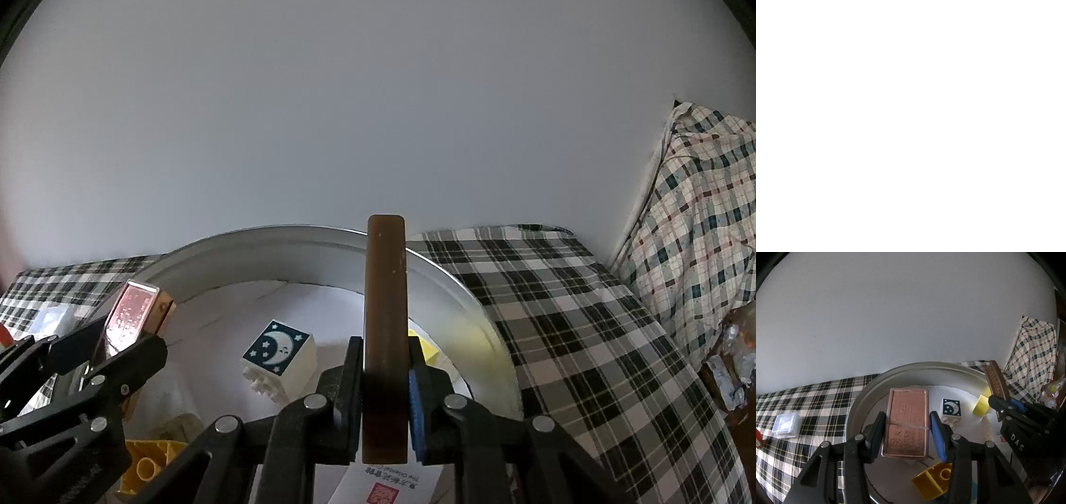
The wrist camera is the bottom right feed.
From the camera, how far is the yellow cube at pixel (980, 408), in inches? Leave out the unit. 8
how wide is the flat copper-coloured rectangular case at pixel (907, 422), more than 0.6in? yes
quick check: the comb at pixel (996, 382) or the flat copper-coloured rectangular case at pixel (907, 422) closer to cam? flat copper-coloured rectangular case
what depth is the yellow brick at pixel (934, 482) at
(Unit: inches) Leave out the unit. 3
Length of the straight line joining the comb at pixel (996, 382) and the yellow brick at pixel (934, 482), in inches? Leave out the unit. 6
